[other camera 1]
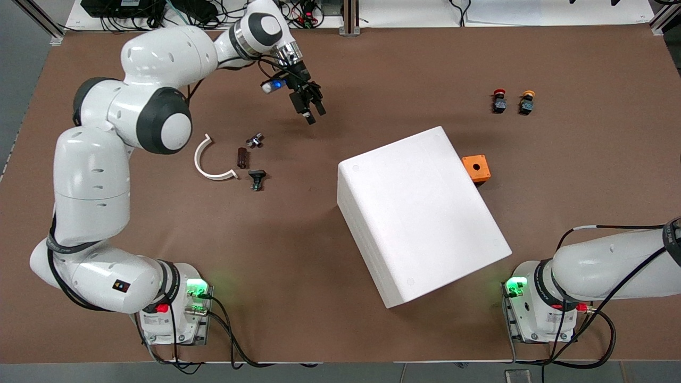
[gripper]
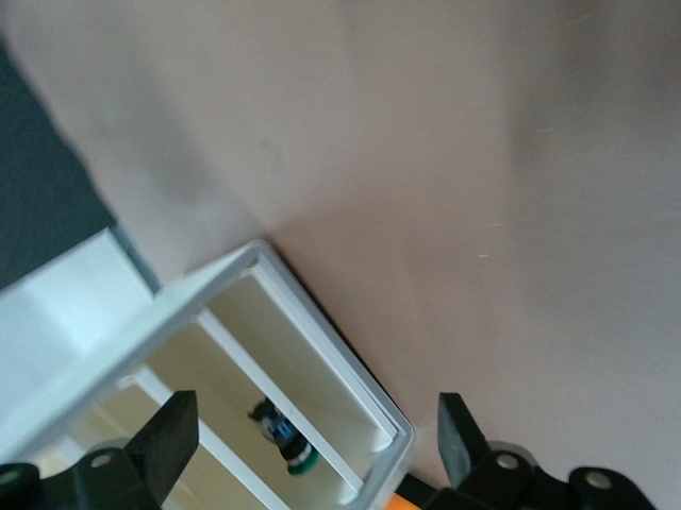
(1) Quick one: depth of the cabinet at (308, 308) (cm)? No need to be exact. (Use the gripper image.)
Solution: 41 cm
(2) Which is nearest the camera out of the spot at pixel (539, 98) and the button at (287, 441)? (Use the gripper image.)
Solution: the spot at pixel (539, 98)
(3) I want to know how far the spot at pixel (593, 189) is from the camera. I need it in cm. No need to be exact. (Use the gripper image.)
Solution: 18 cm
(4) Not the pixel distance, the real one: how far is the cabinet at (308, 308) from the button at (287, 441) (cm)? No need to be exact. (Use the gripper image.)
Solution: 13 cm
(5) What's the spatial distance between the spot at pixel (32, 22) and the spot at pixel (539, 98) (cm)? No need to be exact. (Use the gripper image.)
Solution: 54 cm
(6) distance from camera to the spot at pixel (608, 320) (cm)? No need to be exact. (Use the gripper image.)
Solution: 21 cm
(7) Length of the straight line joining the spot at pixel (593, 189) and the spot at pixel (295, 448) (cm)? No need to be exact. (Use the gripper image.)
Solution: 35 cm
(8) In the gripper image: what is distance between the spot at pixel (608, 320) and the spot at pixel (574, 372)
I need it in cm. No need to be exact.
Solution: 5 cm
